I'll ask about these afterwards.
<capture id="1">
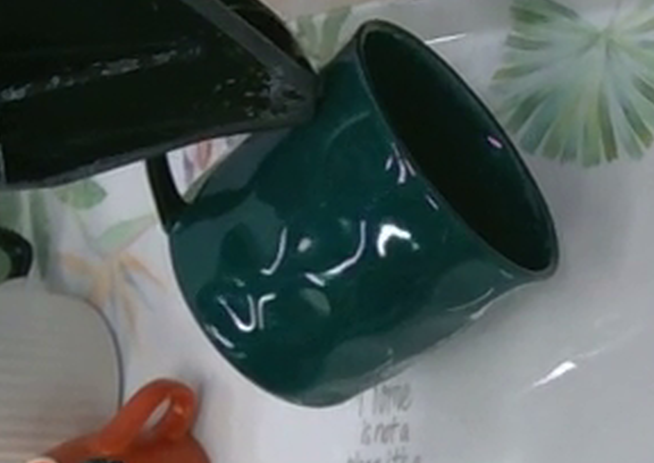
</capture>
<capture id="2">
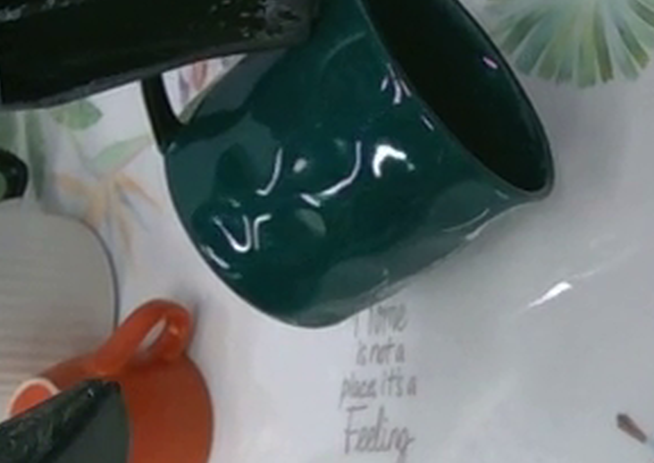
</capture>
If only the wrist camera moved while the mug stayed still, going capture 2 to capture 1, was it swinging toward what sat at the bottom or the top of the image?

the top

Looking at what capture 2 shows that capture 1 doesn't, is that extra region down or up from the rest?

down

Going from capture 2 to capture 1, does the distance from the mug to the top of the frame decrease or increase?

increase

